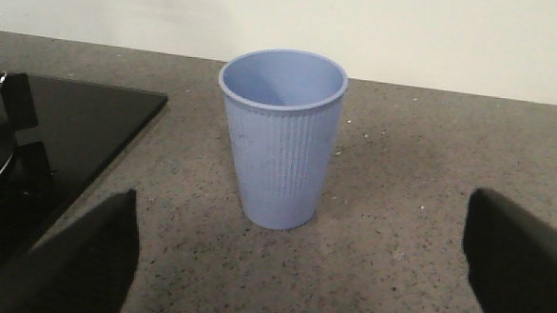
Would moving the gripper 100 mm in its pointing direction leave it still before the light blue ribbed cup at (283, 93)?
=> yep
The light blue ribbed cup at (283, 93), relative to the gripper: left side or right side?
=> left
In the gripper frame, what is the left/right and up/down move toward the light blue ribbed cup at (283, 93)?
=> left by 15 mm, down by 46 mm
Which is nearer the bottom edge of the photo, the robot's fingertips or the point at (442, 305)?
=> the point at (442, 305)
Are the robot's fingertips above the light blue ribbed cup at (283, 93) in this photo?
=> nope
